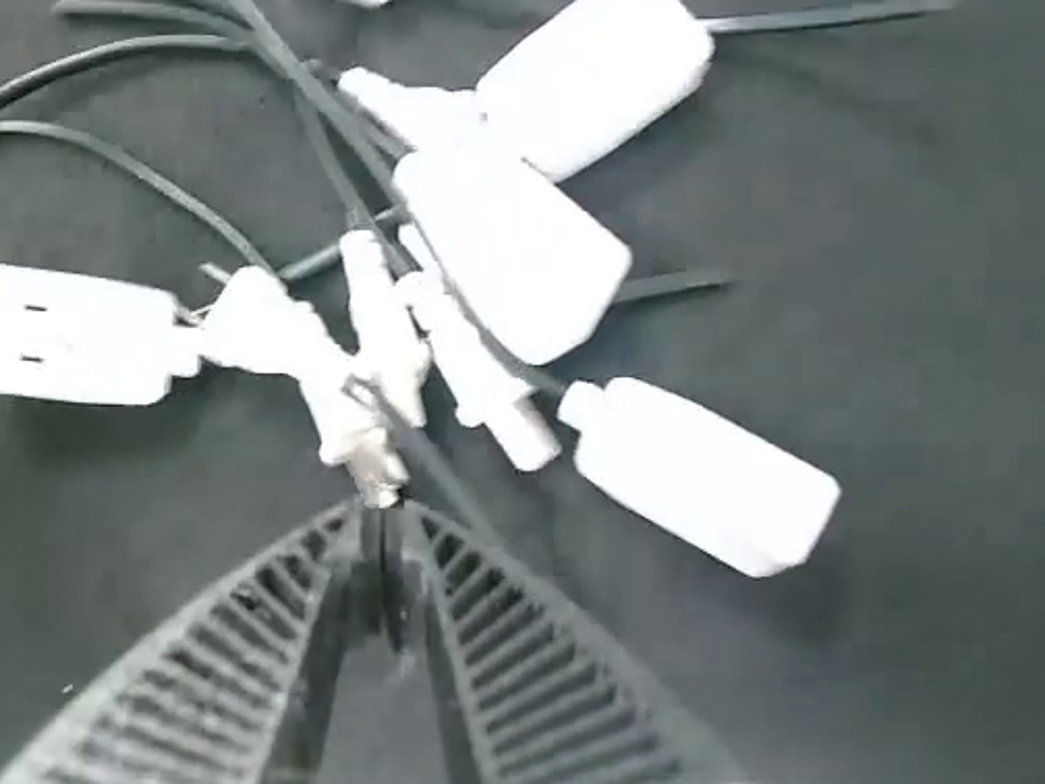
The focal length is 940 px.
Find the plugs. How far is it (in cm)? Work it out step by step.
Position in the image: (382, 316)
Edges: (356, 333), (414, 323)
Apparent size = √((414 - 356)² + (333 - 323)²) = 59 px
True size ≈ 1.4 cm
Distance = focal length × true size / apparent size = 940 × 1.4 / 59 = 22.3 cm
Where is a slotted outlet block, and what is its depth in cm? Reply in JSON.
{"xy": [50, 334], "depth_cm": 22.3}
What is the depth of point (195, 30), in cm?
25.9
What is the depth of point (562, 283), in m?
0.210
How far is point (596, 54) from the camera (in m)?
0.222
